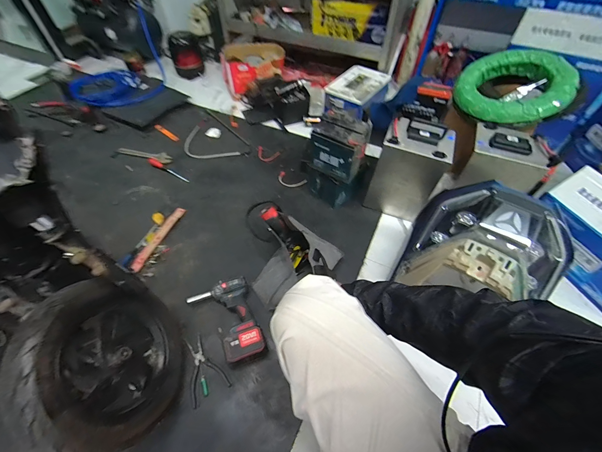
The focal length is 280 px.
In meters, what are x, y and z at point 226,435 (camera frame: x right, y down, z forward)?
(-0.195, 0.550, 0.728)

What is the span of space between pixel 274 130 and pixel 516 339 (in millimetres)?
1363

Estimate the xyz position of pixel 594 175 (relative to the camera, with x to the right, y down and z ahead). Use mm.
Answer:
(965, -165, 911)

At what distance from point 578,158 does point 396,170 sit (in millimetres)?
1014

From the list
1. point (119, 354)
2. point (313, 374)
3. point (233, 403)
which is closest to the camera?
point (313, 374)

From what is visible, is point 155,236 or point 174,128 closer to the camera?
point 155,236

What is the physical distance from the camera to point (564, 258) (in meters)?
0.707

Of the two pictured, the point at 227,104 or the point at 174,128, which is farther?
the point at 227,104

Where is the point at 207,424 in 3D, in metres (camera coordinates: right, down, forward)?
(-0.248, 0.528, 0.739)

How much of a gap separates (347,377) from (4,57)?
110.20 inches

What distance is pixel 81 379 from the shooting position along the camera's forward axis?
2.058 feet

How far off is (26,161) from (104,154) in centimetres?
101.5

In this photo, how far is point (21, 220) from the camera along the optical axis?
53.2cm

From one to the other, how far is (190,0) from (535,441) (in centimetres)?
270.7

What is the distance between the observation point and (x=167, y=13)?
6.374 feet

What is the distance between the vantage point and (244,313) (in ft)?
2.870

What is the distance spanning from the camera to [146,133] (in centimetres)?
142.7

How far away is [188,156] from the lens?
4.408ft

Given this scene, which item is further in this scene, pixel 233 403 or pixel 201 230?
pixel 201 230

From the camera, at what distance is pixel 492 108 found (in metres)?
0.993

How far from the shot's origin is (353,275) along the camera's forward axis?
1008 mm

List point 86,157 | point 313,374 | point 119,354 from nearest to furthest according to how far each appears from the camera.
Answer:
point 313,374
point 119,354
point 86,157

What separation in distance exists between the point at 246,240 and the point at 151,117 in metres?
0.978
